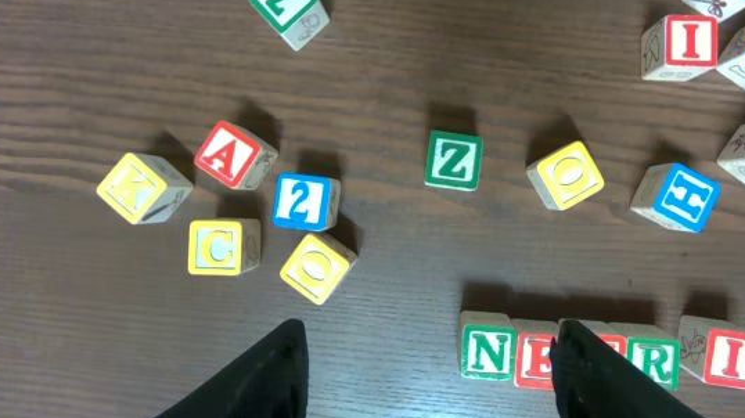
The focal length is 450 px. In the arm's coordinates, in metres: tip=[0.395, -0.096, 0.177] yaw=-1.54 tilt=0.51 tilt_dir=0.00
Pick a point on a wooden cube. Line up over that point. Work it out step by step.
Wooden cube: pixel (680, 42)
Going straight down, the gripper lands at: (420, 259)
Error right in the image ~ 0.146 m
Error up in the image ~ 0.126 m
Image right, in the arm's axes = (cos(yaw), sin(yaw)) = (cos(-1.54), sin(-1.54)) = (0.031, -1.000)
Image up, in the arm's axes = (-sin(yaw), cos(yaw)) = (1.000, 0.031)
Move = error right * image right + error up * image up = 0.146 * (0.031, -1.000) + 0.126 * (1.000, 0.031) = (0.131, -0.142) m
New position = tip + move = (0.395, -0.096) + (0.131, -0.142) = (0.526, -0.238) m
Distance to move = sqrt(0.131**2 + (-0.142)**2) = 0.193 m
Lined up before moving (within 0.02 m)? 0.193 >= 0.02, so no
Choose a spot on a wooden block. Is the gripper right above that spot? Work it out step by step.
Wooden block: pixel (720, 348)
Going straight down, the gripper lands at: (420, 259)
Error right in the image ~ 0.167 m
Error up in the image ~ -0.045 m
Image right, in the arm's axes = (cos(yaw), sin(yaw)) = (cos(-1.54), sin(-1.54)) = (0.031, -1.000)
Image up, in the arm's axes = (-sin(yaw), cos(yaw)) = (1.000, 0.031)
Move = error right * image right + error up * image up = 0.167 * (0.031, -1.000) + (-0.045) * (1.000, 0.031) = (-0.040, -0.168) m
New position = tip + move = (0.395, -0.096) + (-0.040, -0.168) = (0.355, -0.264) m
Distance to move = sqrt((-0.040)**2 + (-0.168)**2) = 0.173 m
Lined up (within 0.02 m)? 0.173 >= 0.02, so no
